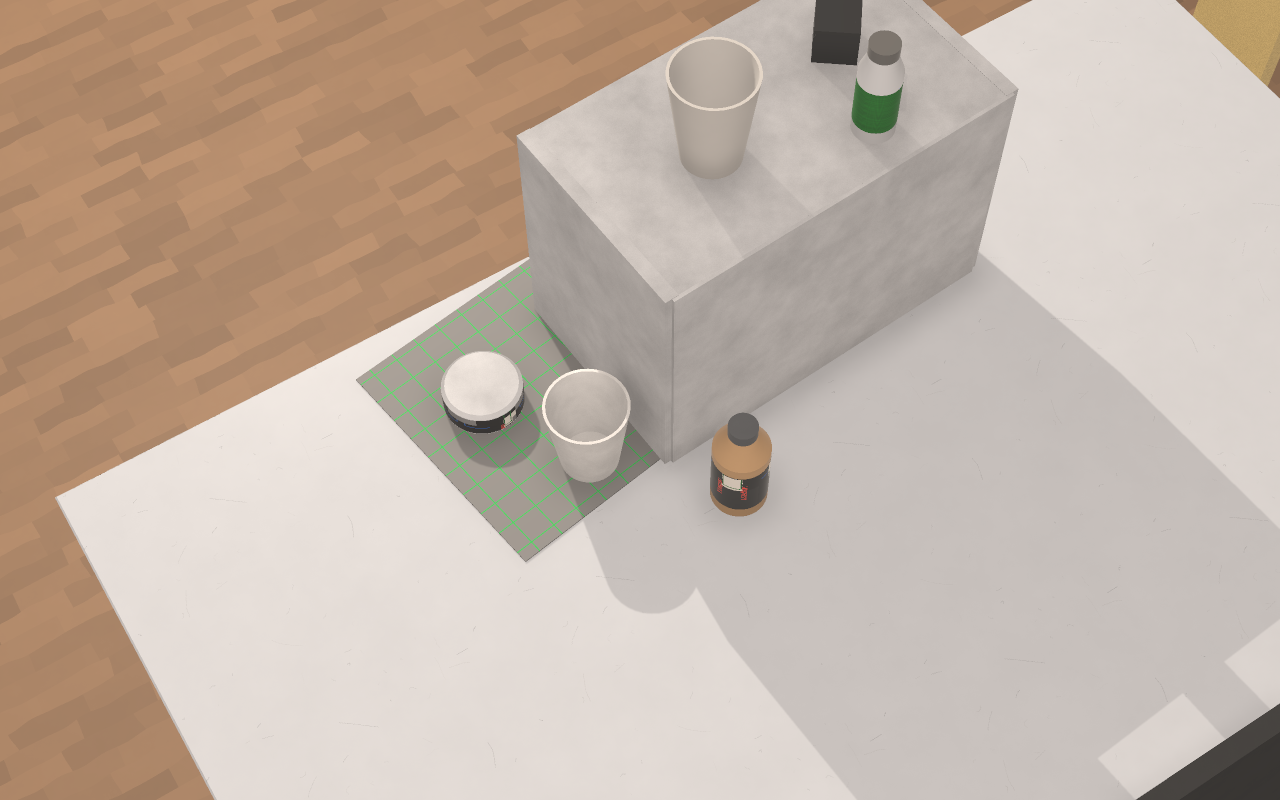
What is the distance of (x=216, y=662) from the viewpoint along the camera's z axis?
179.4cm

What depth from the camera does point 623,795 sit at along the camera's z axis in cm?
172.1

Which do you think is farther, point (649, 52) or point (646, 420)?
point (649, 52)

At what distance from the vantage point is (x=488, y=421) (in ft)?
6.224

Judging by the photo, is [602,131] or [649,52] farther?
[649,52]

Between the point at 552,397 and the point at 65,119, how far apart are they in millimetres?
1814

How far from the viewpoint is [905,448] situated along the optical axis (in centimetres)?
191.0

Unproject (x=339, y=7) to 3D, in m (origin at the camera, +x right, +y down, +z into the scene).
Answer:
(-0.557, -0.728, 3.446)

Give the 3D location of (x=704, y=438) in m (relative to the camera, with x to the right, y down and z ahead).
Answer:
(0.066, 0.039, 1.906)

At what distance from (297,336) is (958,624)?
1568mm

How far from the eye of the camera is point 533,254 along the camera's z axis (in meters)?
1.903

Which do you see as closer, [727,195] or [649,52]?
[727,195]

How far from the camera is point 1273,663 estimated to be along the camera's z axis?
1782mm

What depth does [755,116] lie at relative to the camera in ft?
5.783

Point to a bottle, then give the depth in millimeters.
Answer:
[740,466], 1791 millimeters

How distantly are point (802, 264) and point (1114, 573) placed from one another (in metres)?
0.441

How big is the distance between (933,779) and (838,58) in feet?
2.260

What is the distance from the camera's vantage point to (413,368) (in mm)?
1965
